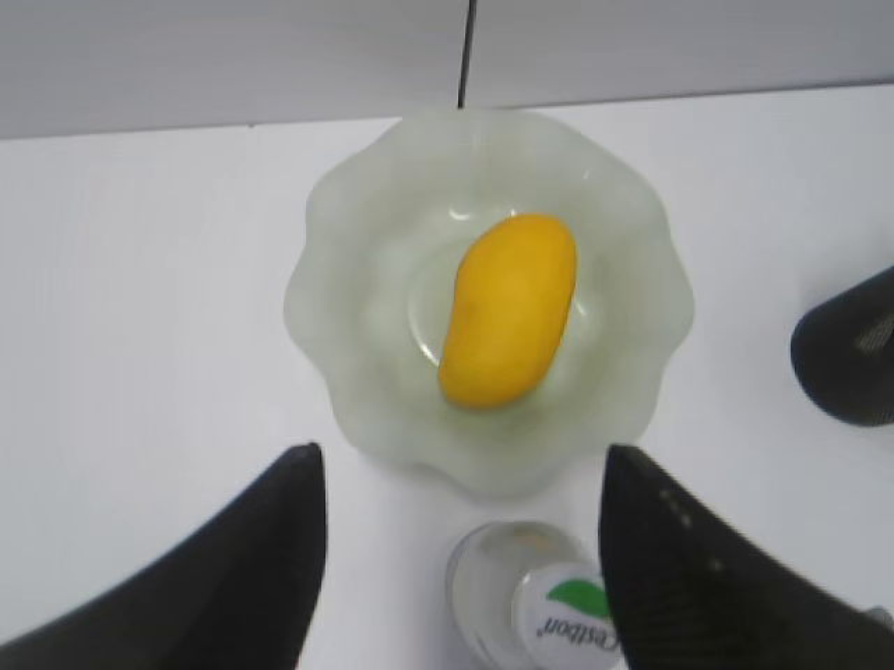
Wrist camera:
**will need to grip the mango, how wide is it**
2.4 in.

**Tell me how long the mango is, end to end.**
4.4 in.

